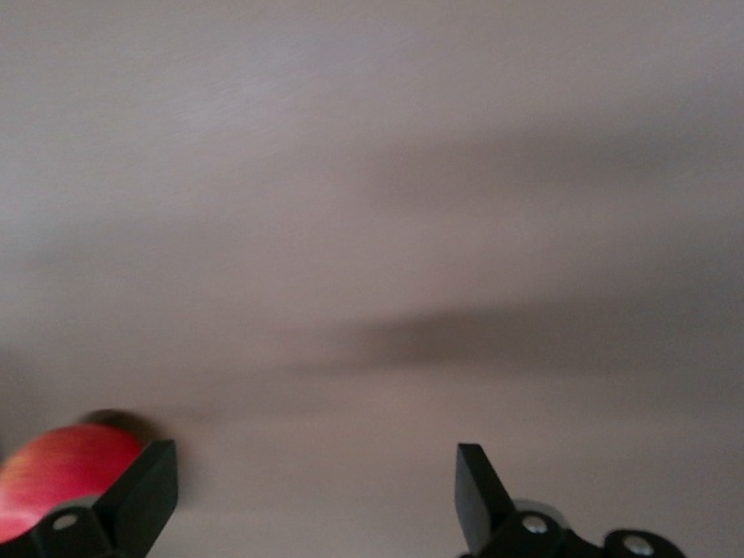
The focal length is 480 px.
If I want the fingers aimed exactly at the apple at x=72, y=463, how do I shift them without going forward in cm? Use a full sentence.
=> Relative to where the gripper currently aims, the apple at x=72, y=463 lies 13.5cm to the left and 4.6cm down.
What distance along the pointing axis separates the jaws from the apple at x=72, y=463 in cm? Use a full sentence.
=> The gripper's remaining advance to be level with the apple at x=72, y=463 is 8.1cm.
